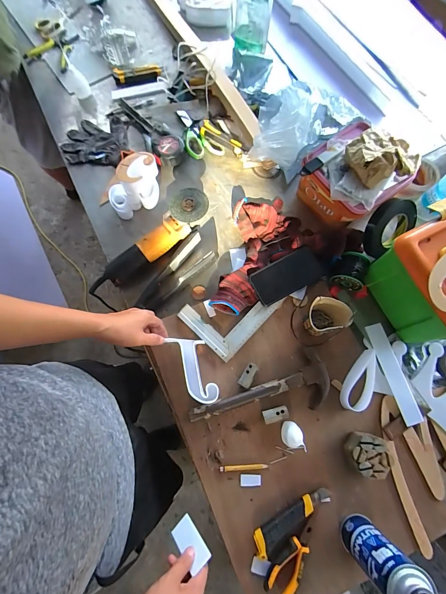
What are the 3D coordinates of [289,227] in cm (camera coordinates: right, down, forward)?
(16.7, -17.2, 71.3)

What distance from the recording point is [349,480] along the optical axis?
55.8 centimetres

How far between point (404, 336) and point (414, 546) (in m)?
0.392

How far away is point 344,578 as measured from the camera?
0.516m

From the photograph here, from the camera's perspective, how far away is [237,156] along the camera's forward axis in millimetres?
773

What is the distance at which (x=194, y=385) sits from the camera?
58.5cm

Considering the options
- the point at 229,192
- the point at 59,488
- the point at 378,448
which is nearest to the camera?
the point at 59,488

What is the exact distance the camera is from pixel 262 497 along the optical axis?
0.550m

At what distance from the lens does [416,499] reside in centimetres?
54.6

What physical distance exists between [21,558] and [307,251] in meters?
0.637

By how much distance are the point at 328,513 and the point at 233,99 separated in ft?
3.386

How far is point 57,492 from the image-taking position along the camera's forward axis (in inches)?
10.37

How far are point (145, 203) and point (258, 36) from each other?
636 millimetres

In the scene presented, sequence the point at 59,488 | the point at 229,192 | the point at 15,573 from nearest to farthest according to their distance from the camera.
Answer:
the point at 15,573 → the point at 59,488 → the point at 229,192

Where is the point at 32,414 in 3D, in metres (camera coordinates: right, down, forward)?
(-0.193, 0.119, 0.290)

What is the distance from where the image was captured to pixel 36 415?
29.1 centimetres

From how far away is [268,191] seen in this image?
75.9 cm

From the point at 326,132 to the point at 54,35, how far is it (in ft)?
2.896

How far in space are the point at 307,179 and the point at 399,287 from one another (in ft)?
1.052

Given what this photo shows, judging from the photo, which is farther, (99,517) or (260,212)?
(260,212)

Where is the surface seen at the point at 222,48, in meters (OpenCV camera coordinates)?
(-0.002, -0.837, 0.966)

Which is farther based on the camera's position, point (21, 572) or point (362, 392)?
point (362, 392)

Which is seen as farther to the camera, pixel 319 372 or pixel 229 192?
pixel 229 192
